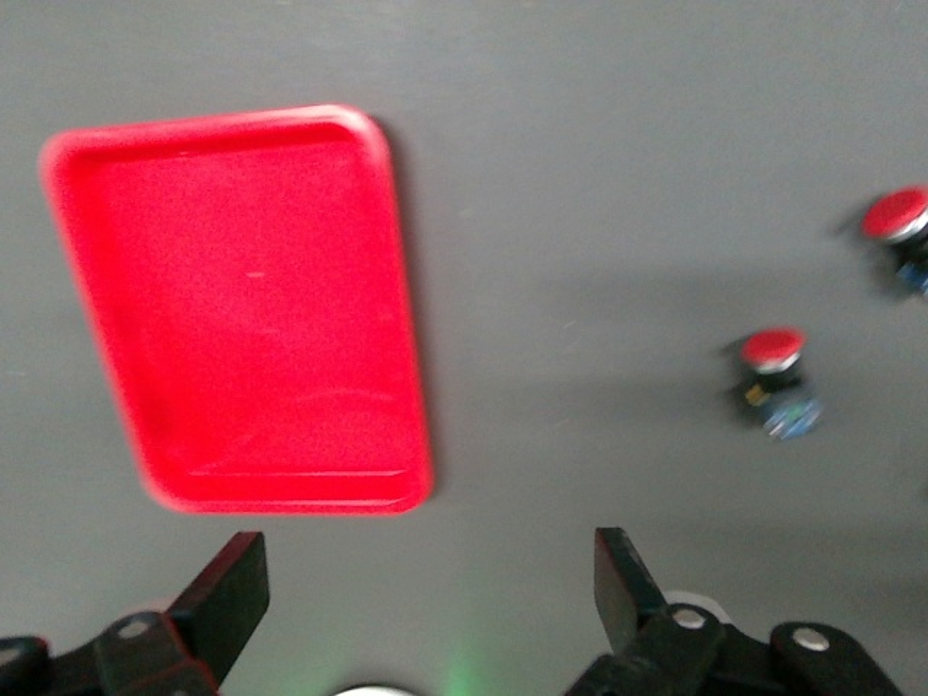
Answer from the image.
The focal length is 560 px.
From the camera's perspective, if the gripper moves sideways to knock the red button located at (772, 347) aside, is the gripper side closest to the red button located at (772, 347) its right or left?
[A] left [B] right
=> B
If this photo were printed on thin paper, held up to a light and viewed from the back, on which side would the red button located at (772, 347) be: left or right?
[A] right [B] left
=> B
To centre the red tray located at (234, 239), which direction would be counterproductive to pan, right or left?
[A] right [B] left
=> A
